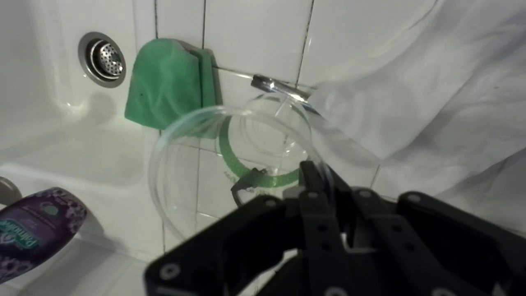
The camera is 32 cm above the work surface.
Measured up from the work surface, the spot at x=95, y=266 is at 4 cm.
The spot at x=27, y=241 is 9 cm above the work surface.
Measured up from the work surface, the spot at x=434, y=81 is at 2 cm.
